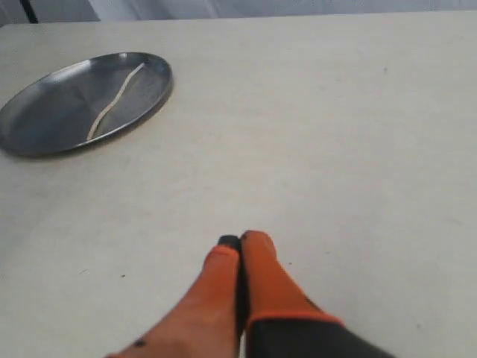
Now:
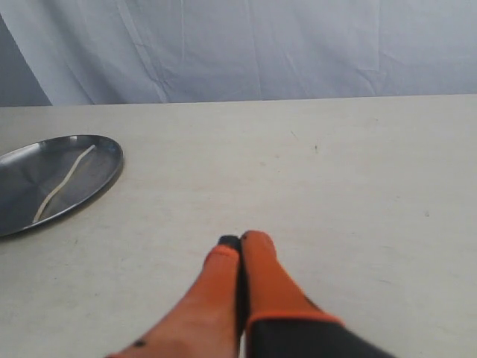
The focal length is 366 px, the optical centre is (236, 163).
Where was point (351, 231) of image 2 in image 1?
[423, 166]
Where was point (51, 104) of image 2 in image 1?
[99, 19]
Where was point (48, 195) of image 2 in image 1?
[100, 113]
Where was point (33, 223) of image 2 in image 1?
[87, 140]
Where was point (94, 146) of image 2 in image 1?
[143, 64]
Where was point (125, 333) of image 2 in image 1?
[177, 253]
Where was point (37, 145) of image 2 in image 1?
[88, 62]
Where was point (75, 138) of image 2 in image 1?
[125, 55]
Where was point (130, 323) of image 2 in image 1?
[182, 244]
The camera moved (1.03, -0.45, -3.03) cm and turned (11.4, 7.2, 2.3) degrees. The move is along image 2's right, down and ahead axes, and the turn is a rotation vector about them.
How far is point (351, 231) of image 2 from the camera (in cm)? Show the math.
Same point in image 1: (423, 166)
Lens distortion: small
Corrected for the turn = (423, 166) rotated by (-11.4, -7.2, -2.3) degrees = (372, 231)
Disparity in x = 372 - 351 = 21 px
Pixels from centre = 372 - 236 = 136 px
Depth = (focal length * move right - pixels from centre * move ahead) / disparity = (366 * 1.03 - 136 * (-3.03)) / 21 = (376.98 - (-412.08)) / 21 = 789.06 / 21 = 37.6 cm
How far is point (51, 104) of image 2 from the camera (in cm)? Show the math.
Same point in image 1: (99, 19)
Lens distortion: small
Corrected for the turn = (99, 19) rotated by (-11.4, -7.2, -2.3) degrees = (49, 99)
Disparity in y = 99 - 104 = -5 px, too small to triangulate
Depth by eye: about 102.0 cm
